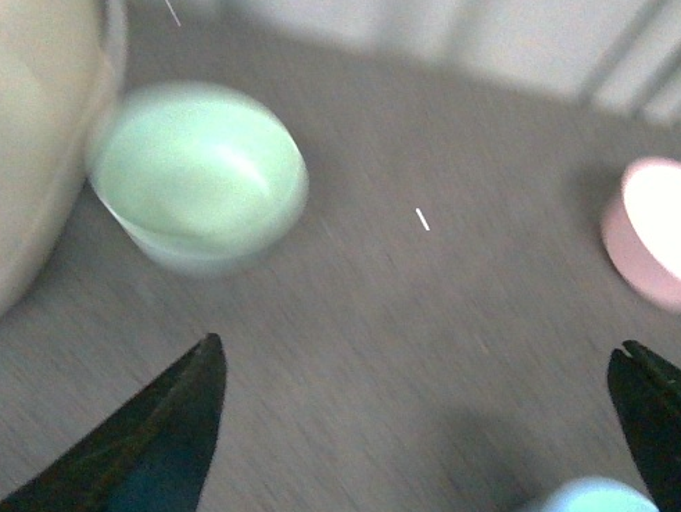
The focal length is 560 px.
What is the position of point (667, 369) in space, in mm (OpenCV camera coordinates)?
(53, 18, 87)

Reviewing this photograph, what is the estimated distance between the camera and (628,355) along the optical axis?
9.4 cm

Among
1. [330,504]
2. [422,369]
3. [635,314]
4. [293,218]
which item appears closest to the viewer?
[330,504]

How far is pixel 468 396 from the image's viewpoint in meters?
0.338

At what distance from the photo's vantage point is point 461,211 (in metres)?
0.421

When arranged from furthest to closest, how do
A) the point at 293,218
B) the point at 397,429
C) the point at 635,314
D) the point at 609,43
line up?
the point at 609,43, the point at 635,314, the point at 293,218, the point at 397,429

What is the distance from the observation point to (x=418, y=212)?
408mm

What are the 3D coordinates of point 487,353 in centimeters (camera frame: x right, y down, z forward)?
(9.6, 6.3, 35.9)

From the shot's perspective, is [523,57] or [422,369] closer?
[422,369]

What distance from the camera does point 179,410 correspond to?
8.1cm

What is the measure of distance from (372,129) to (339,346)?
0.191 m

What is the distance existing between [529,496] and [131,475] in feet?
0.979

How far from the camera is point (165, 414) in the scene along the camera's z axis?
0.079m

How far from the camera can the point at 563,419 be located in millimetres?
345

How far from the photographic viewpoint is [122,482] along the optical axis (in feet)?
0.222

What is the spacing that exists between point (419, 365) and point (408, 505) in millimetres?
81

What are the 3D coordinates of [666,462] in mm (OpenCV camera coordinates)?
(51, 32, 84)

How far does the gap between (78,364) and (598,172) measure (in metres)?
0.441

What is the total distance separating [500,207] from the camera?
0.435 meters

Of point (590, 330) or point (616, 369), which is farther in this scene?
point (590, 330)

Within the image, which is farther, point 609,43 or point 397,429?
point 609,43

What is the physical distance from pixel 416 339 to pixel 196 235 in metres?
0.151

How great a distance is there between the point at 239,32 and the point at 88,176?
0.623 feet
